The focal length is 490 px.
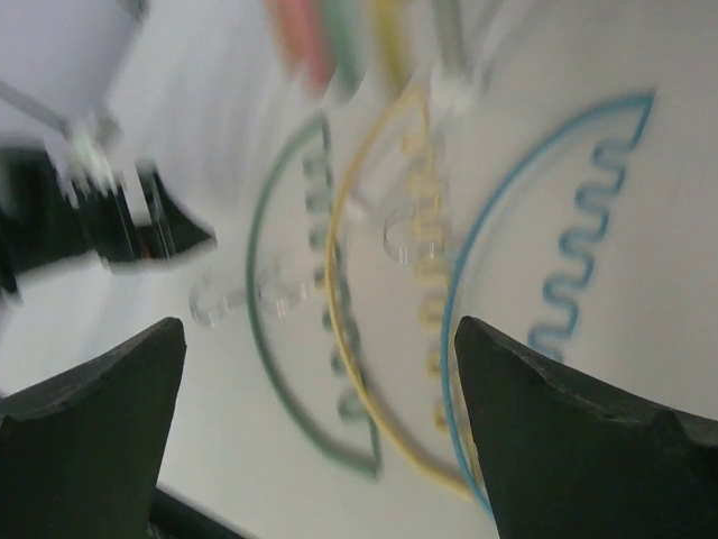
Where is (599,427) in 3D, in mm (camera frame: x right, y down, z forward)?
(36, 24, 75)

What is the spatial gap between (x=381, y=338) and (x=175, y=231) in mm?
239

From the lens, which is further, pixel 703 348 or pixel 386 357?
pixel 386 357

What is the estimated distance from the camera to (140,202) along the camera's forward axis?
461 mm

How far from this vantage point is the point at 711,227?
16.63 inches

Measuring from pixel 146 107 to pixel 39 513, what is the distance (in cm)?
76.6

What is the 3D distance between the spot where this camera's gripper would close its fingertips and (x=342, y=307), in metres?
0.363

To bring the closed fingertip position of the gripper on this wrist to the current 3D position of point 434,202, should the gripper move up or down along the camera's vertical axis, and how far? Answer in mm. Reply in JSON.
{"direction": "up", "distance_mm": 86}

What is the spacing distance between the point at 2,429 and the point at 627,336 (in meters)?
0.449

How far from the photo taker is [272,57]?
2.166 ft

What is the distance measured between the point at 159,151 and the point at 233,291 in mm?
269

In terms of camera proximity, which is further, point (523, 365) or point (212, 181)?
point (212, 181)

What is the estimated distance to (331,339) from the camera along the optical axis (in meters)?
0.504

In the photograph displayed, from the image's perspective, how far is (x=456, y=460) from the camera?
430 millimetres

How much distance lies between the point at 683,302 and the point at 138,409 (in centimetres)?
43.9

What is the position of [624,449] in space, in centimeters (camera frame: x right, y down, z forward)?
(3.7, 2.5, 6.9)

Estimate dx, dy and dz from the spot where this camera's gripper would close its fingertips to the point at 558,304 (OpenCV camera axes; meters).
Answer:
(0.188, 0.015, 0.293)

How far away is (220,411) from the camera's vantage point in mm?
522

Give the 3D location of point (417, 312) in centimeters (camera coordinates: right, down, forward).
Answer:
(5.7, 4.3, 48.2)

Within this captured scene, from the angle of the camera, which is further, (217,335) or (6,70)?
(6,70)

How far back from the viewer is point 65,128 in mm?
797

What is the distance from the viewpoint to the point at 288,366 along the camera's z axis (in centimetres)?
51.1

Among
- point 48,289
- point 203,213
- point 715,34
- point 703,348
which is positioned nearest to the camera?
point 703,348

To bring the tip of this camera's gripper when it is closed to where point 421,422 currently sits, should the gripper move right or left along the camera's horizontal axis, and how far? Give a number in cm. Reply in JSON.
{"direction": "right", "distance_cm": 6.8}

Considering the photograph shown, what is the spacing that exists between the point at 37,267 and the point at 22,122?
47.7 cm

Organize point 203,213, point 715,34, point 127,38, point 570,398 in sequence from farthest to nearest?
point 127,38, point 203,213, point 715,34, point 570,398

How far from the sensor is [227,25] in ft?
2.346
